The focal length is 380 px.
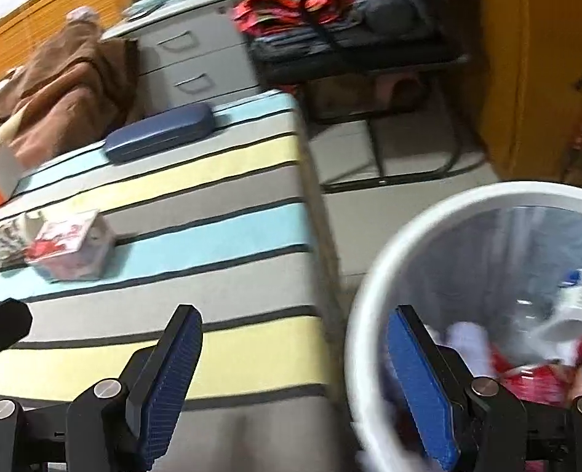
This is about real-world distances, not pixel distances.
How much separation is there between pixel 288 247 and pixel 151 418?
0.633 ft

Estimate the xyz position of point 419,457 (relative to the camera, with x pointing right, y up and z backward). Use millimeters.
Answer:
(59, -103, -145)

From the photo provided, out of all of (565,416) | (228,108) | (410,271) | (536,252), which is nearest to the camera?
(565,416)

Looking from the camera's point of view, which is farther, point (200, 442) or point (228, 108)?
point (228, 108)

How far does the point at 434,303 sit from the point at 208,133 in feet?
0.951

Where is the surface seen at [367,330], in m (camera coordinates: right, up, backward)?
(0.040, -0.049, -0.191)

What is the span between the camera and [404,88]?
3.957 ft

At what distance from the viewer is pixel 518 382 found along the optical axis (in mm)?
202

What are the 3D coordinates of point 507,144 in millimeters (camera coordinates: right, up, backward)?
(528, 217, -795)

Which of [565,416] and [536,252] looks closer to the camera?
[565,416]

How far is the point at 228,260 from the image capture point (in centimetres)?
26.5

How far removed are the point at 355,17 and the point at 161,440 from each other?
825 mm

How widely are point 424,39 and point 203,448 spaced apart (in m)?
0.830

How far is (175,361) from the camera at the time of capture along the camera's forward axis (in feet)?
0.304

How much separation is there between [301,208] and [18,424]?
24.6 cm

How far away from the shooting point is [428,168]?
1.016 meters

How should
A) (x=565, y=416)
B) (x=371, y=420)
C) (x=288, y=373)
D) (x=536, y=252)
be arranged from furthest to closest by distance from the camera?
(x=536, y=252)
(x=288, y=373)
(x=371, y=420)
(x=565, y=416)

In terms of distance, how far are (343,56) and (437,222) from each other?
1.958 feet

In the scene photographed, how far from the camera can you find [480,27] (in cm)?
71.1

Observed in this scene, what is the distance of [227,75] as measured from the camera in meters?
0.985

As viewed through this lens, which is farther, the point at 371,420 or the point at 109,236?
the point at 109,236

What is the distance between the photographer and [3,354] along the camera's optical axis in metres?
0.243

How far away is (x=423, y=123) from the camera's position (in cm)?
116.7
